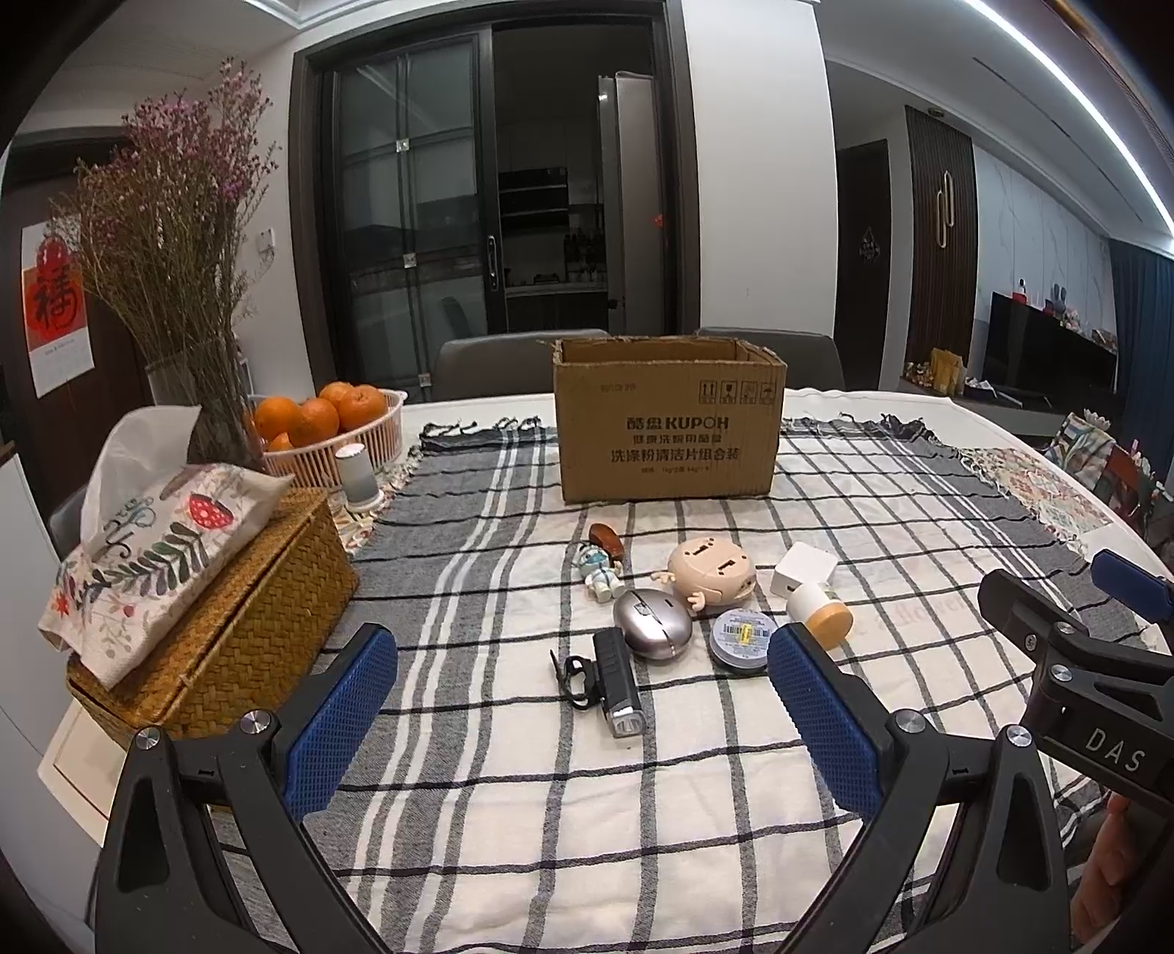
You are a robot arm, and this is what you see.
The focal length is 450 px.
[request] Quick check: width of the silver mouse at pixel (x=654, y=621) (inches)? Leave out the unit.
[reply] 2.1
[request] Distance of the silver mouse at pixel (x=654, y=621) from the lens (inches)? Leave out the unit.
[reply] 11.4
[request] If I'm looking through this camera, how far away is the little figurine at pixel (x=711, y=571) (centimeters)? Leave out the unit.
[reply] 32.0
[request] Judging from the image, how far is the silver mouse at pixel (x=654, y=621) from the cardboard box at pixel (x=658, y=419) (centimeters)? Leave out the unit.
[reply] 21.3
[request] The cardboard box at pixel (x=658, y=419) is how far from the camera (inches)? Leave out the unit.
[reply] 16.9
